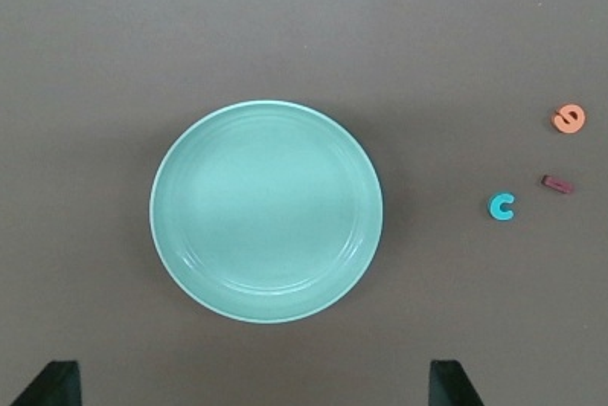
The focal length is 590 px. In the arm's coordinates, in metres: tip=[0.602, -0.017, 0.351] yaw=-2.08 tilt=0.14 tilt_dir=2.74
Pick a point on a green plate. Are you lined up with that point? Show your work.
Green plate: at (267, 211)
Spot straight below the gripper: (275, 128)
Gap right in the picture: about -0.009 m
Gap up in the picture: about -0.074 m
Picture right, in the arm's axes = (cos(yaw), sin(yaw)) = (cos(-2.08), sin(-2.08)) = (-0.487, -0.873)
Picture up, in the arm's axes = (-sin(yaw), cos(yaw)) = (0.873, -0.487)
Move = gap right * picture right + gap up * picture up = -0.009 * (-0.487, -0.873) + (-0.074) * (0.873, -0.487) = (-0.060, 0.044) m
Goal = tip + move = (0.602, -0.017) + (-0.060, 0.044) = (0.542, 0.027) m
Distance to move = sqrt((-0.060)^2 + 0.044^2) = 0.074 m
Lined up (within 0.02 m)? 0.074 >= 0.02, so no
